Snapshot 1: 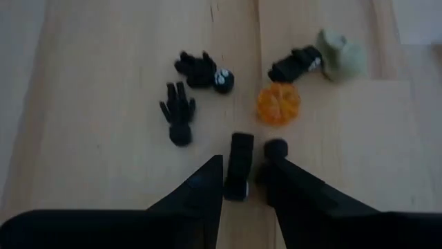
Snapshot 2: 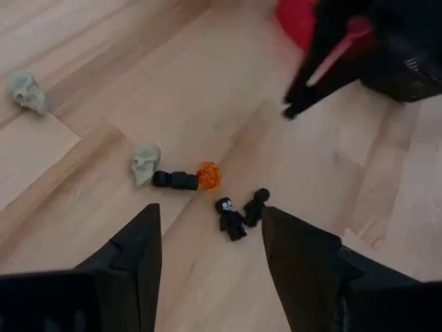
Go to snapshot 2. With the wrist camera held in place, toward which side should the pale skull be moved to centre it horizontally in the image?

Right.

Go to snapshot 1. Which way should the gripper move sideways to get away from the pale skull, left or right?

Left.

